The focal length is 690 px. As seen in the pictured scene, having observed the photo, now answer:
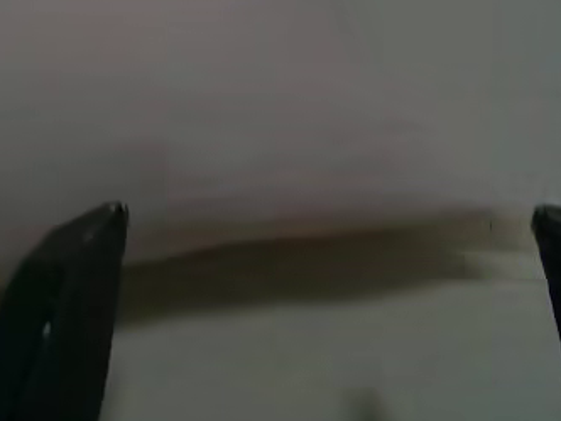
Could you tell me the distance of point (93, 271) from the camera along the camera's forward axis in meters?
0.095

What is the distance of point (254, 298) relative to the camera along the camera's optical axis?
0.222 metres

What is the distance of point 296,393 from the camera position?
21.1 cm

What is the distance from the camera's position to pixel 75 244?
9.3cm

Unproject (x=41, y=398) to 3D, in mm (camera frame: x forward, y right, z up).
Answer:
(75, -25, -20)

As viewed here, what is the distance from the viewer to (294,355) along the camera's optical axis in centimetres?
21.8

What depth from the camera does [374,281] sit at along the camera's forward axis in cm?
23.5

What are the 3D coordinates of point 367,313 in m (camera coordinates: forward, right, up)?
(0.230, 0.029, -0.033)

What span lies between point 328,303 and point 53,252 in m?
0.147

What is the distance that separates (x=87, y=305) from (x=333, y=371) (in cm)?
13.8

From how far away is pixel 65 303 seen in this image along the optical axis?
0.269 feet

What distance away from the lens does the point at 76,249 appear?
3.57 inches

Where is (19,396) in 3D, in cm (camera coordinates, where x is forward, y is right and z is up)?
(7.0, -2.6, -1.8)

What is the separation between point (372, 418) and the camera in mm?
211
